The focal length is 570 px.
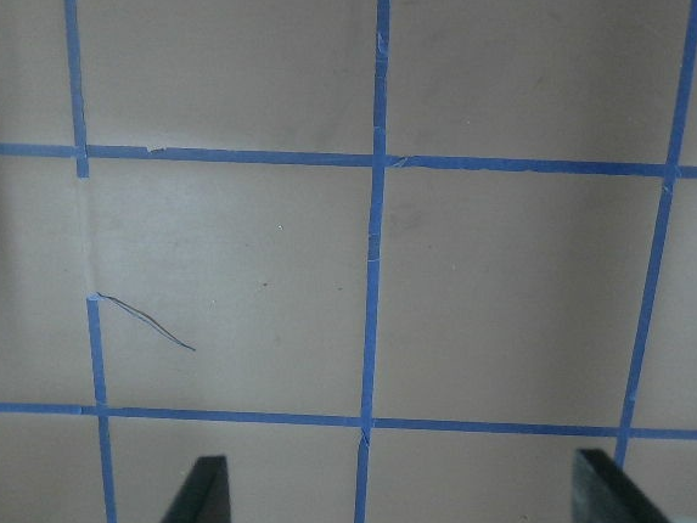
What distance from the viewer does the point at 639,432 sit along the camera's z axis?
0.518m

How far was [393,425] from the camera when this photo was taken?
0.524 m

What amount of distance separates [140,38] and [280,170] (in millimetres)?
148

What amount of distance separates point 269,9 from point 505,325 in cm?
32.6

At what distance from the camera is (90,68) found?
1.486 ft

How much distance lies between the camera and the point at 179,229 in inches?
19.04

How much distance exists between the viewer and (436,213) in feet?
1.552

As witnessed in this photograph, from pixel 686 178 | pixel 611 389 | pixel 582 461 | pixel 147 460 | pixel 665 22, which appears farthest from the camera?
pixel 147 460

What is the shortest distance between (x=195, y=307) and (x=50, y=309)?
0.130 metres

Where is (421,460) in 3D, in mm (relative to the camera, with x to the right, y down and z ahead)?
(69, 187, 532)

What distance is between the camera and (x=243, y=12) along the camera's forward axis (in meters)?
0.439

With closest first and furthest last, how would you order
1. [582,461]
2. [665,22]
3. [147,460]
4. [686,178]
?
[582,461] → [665,22] → [686,178] → [147,460]

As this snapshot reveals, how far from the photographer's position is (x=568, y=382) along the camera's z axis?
0.508 meters

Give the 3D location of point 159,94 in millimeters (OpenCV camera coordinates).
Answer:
(-151, -134, 456)

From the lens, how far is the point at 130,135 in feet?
1.526

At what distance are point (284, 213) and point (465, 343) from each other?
19.6 centimetres

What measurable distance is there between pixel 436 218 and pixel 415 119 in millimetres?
83

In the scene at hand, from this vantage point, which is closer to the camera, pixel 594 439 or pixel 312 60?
pixel 312 60

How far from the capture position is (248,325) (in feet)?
1.653

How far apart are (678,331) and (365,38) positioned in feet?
1.201

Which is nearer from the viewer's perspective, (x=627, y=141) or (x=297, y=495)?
(x=627, y=141)

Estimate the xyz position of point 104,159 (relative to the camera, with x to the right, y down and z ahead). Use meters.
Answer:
(-0.202, -0.084, 0.471)

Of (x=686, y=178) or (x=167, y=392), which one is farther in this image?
(x=167, y=392)
